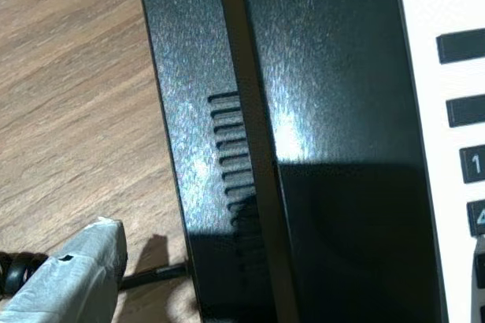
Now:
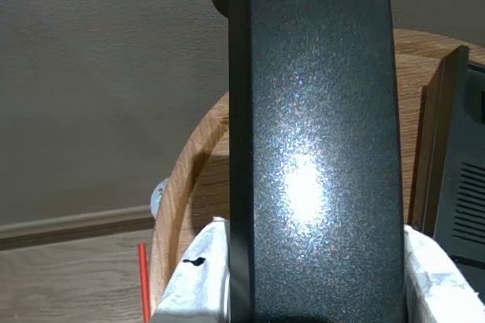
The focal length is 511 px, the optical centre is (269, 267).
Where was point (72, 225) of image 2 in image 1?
out of view
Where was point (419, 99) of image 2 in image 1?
out of view
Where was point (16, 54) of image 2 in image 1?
out of view
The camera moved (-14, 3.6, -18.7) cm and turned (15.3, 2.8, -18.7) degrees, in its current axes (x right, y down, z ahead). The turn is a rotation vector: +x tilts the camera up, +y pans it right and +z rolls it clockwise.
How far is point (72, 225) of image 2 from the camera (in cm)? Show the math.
Same point in image 1: out of view, so can't triangulate
Estimated depth ≈ 86.1 cm
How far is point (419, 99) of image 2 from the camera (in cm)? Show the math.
Same point in image 1: out of view, so can't triangulate
Estimated depth ≈ 36.9 cm
